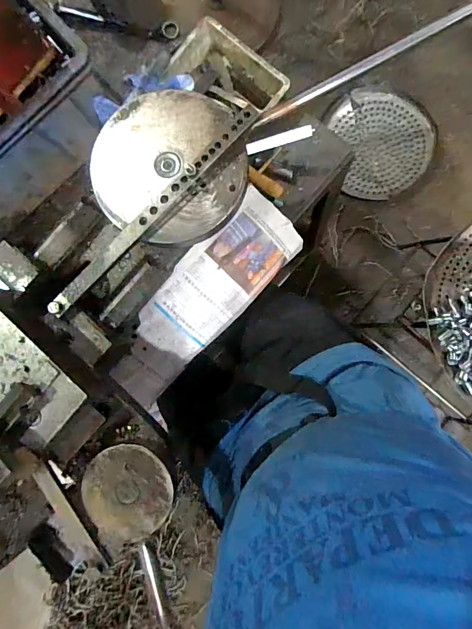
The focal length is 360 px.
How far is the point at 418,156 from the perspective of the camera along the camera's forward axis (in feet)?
3.99

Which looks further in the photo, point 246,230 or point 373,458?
point 246,230

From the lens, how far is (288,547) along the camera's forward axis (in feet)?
0.90

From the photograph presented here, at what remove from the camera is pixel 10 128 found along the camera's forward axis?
1.594 feet

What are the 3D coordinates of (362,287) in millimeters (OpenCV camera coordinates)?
(430, -93, 1213)

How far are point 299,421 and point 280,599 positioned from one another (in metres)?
0.25

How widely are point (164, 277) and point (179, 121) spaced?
19.4 cm

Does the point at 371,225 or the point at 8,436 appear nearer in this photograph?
the point at 8,436

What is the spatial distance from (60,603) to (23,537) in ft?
2.68

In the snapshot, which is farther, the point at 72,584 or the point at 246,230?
the point at 72,584

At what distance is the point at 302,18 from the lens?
1.38 m

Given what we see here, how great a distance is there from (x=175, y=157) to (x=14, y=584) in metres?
1.49

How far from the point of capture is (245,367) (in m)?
0.62

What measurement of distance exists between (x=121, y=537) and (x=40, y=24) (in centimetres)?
65.3

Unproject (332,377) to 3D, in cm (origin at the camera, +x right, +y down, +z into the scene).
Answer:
(14.2, 9.2, 52.4)

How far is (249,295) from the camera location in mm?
566

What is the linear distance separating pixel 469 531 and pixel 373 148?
129.4 centimetres

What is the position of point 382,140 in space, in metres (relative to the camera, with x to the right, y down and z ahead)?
(0.511, -0.607, 1.235)

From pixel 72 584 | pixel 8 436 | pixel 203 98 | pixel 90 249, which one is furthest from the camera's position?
pixel 72 584

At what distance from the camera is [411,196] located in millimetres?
1232

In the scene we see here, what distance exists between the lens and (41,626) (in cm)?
129.6

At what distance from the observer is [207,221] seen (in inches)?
16.76

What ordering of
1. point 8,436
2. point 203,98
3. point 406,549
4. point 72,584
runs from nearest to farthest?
1. point 406,549
2. point 8,436
3. point 203,98
4. point 72,584
